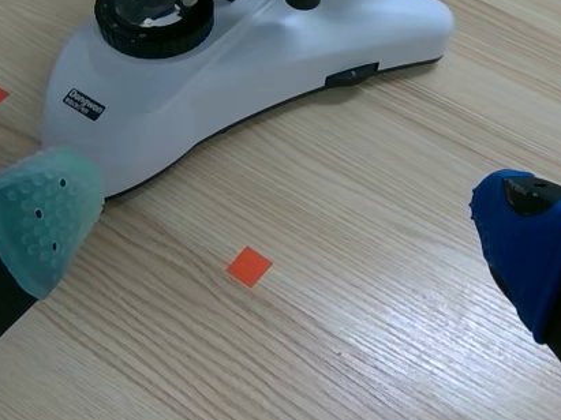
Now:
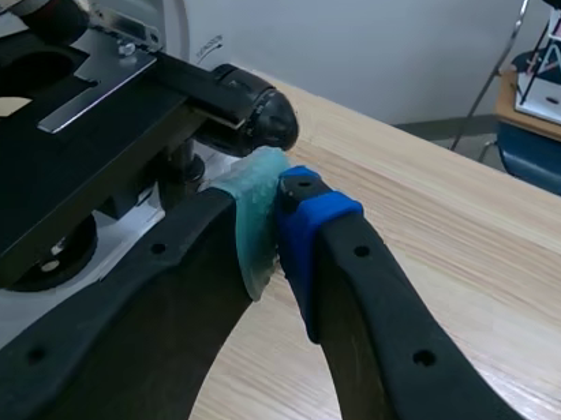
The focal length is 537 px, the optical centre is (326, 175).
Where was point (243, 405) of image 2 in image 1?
[350, 198]
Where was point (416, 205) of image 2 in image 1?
[521, 32]
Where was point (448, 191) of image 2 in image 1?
[554, 21]
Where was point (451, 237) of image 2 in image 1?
[557, 65]
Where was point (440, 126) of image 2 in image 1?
hidden
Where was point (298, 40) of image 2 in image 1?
out of view
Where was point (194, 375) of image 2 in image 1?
on the gripper
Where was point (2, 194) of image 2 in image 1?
out of view
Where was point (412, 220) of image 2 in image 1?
[517, 46]
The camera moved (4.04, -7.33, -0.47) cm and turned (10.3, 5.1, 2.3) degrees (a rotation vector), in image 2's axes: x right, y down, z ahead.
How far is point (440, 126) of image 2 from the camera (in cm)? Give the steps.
Same point in image 1: hidden, so can't triangulate
Depth by eye ≈ 208.4 cm
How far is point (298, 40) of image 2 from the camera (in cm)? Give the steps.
Same point in image 1: out of view, so can't triangulate
Depth by eye ≈ 150.8 cm
